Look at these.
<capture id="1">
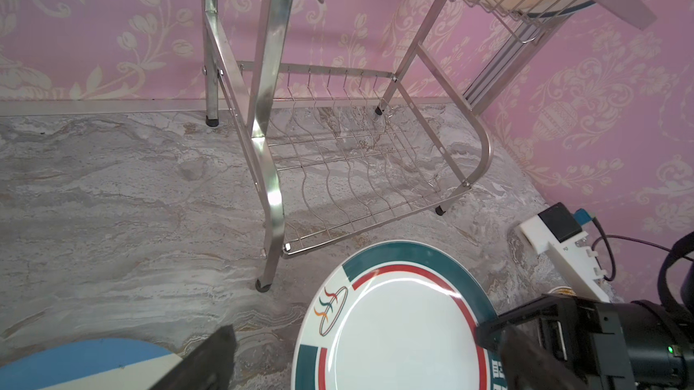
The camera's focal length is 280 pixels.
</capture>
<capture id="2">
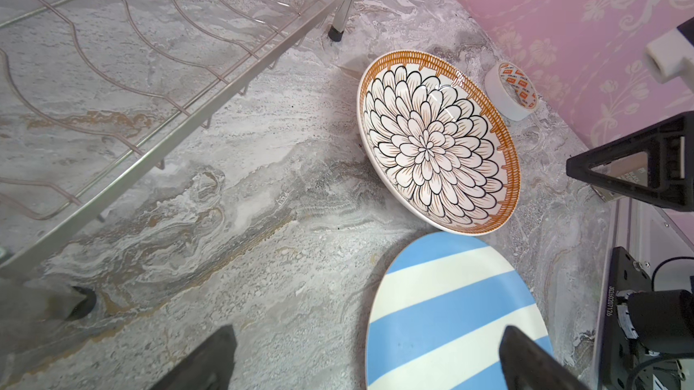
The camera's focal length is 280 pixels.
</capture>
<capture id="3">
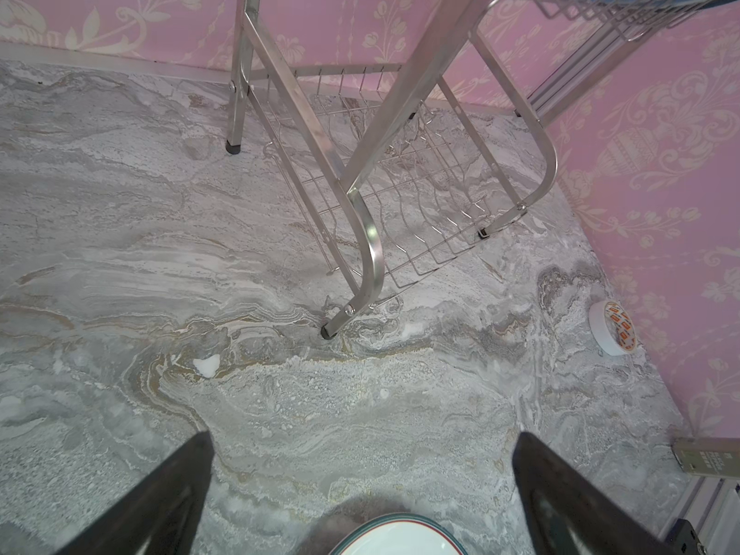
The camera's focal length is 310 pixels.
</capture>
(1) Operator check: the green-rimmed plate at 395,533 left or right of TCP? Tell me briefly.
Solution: Right, that's it.
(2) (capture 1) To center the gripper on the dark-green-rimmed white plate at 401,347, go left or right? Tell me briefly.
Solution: I'd say right.
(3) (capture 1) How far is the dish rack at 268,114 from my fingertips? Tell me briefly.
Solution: About 0.165 metres straight-line.
